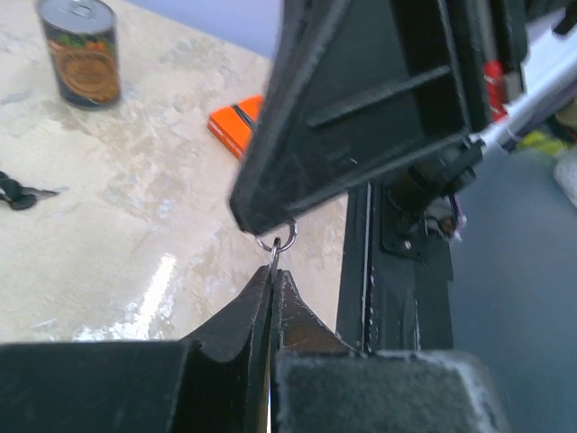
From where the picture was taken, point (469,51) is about 10.6cm away.
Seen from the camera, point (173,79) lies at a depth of 53.0cm.
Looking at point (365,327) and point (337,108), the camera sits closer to point (337,108).
